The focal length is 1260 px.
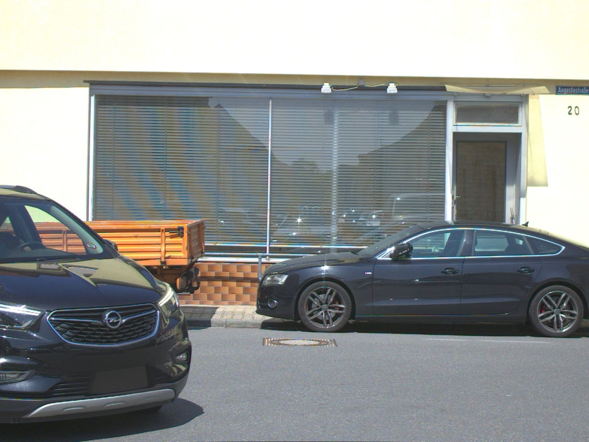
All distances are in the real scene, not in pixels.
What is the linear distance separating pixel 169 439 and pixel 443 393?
308 cm

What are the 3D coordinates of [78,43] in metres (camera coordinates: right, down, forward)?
(-3.09, -2.53, 18.03)

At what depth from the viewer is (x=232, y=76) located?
1814 centimetres

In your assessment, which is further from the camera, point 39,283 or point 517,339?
point 517,339

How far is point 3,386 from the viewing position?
7767 millimetres

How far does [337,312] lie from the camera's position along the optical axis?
50.1ft

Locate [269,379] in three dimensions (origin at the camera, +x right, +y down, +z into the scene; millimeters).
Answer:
(-216, 1346, 10779)

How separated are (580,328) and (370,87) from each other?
495 cm

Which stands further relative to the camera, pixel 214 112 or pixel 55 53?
pixel 214 112

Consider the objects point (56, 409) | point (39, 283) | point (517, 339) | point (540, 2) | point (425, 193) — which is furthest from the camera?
point (425, 193)

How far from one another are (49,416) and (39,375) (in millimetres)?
258

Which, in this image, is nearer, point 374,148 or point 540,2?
point 540,2

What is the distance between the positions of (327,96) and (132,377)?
1076 centimetres

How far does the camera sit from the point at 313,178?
72.7 ft

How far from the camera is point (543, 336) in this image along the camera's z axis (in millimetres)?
15592

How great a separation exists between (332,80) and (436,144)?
14.8 feet

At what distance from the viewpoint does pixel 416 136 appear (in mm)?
22154

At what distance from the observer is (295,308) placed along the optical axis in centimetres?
1525

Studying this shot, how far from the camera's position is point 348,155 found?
1834 centimetres

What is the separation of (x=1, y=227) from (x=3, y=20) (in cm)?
889

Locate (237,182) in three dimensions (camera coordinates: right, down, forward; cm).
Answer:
(-83, -56, 1843)

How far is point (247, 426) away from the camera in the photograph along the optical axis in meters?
8.57

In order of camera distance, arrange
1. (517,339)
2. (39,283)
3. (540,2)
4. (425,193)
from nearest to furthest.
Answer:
(39,283), (517,339), (540,2), (425,193)
